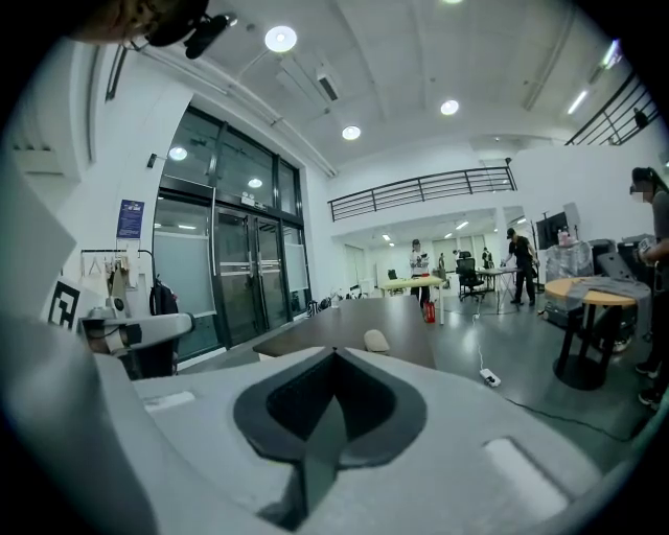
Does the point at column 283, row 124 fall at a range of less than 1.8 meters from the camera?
No.
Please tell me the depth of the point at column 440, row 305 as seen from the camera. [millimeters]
~2248 millimeters.
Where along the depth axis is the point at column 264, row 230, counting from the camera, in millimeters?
~3203 millimeters.
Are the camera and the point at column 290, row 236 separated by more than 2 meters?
Yes.
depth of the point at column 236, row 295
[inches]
~98.4 inches.
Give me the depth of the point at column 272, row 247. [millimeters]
~3378 millimeters.
